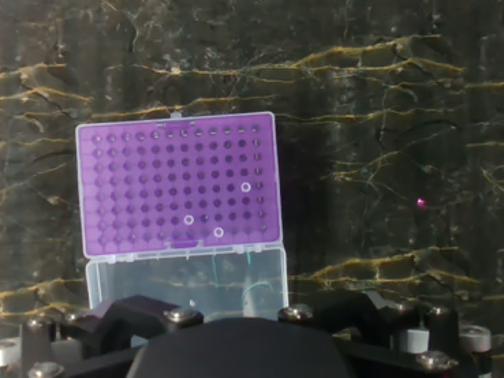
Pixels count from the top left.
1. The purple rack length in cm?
12 centimeters
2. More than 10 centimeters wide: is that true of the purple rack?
no
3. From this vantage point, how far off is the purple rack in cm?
38 centimeters
